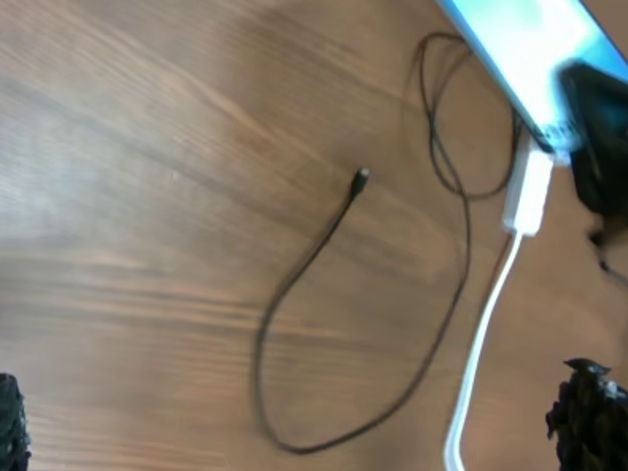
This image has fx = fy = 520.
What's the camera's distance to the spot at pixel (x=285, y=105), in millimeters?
Somewhere near 502 millimeters.
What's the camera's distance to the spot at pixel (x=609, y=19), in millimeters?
Somewhere near 762 millimeters.
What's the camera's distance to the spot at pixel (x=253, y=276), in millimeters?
Somewhere near 492 millimeters.
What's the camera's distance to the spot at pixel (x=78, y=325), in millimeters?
Somewhere near 395 millimeters.
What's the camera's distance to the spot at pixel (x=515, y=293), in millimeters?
Somewhere near 768 millimeters.
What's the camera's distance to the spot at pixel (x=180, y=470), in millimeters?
Somewhere near 457 millimeters.
